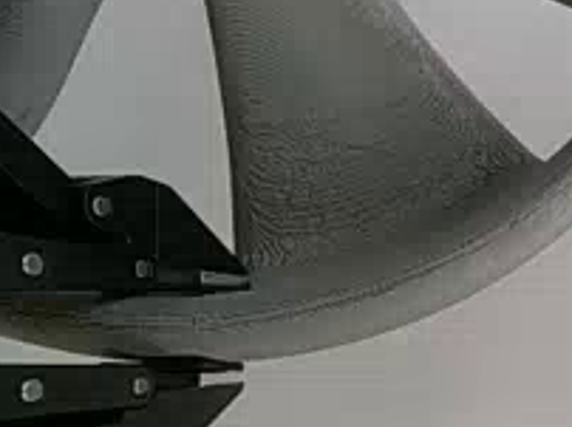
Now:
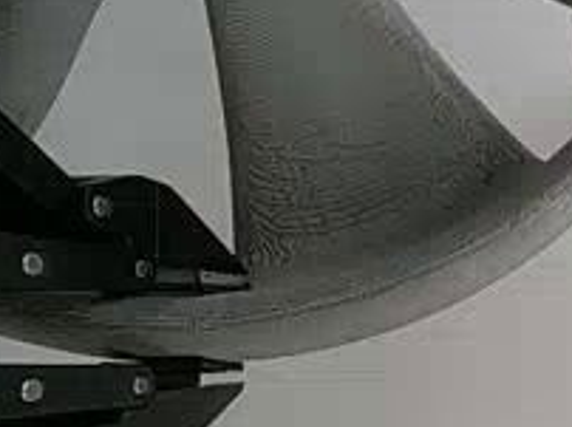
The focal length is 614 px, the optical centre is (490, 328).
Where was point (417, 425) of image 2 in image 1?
[559, 400]
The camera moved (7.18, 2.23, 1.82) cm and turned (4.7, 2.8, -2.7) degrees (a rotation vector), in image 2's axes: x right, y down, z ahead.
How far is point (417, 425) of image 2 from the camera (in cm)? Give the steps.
In image 1: (559, 400)
Lens distortion: small
Without the rotation = (559, 400) rotated by (-4.7, -2.8, 2.7) degrees = (525, 454)
Parallax in x = 525 − 417 = 108 px
Pixels from centre = 525 − 490 = 35 px
Depth = (focal length × move right − pixels from centre × move ahead) / parallax = (614 × 7.18 − 35 × 1.82) / 108 = (4408.52 − 63.7) / 108 = 4344.82 / 108 = 40.2 cm
